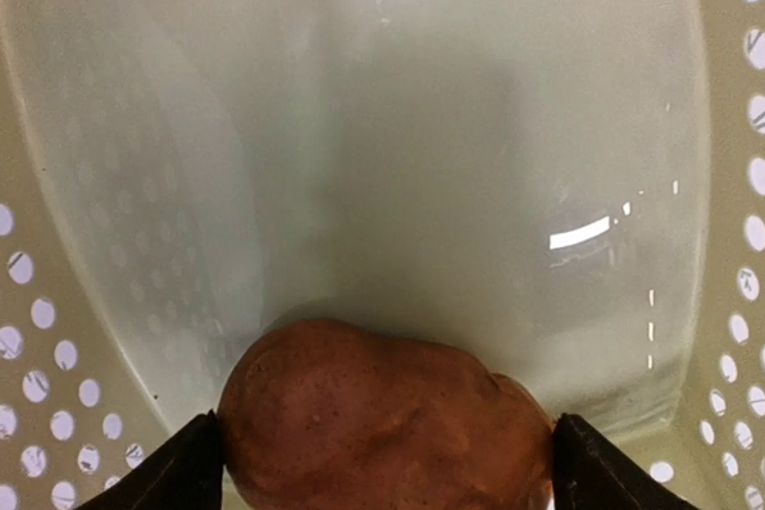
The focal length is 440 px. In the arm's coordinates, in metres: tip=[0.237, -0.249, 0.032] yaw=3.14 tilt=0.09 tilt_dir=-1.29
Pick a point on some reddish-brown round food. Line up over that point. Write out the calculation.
Reddish-brown round food: pixel (359, 432)
Going straight down, the gripper lands at: (387, 442)
Gap right in the picture ≈ -0.005 m
Gap up in the picture ≈ 0.012 m
Picture right, in the arm's axes = (cos(yaw), sin(yaw)) = (cos(3.14), sin(3.14)) = (-1.000, 0.002)
Picture up, in the arm's axes = (-sin(yaw), cos(yaw)) = (-0.002, -1.000)
Move = gap right × picture right + gap up × picture up = -0.005 × (-1.000, 0.002) + 0.012 × (-0.002, -1.000) = (0.005, -0.012) m
Target = tip + move = (0.237, -0.249) + (0.005, -0.012) = (0.242, -0.261) m
Distance to move = √(0.005² + (-0.012)²) = 0.013 m
Lined up before moving (within 0.02 m)? 0.013 < 0.02, so yes
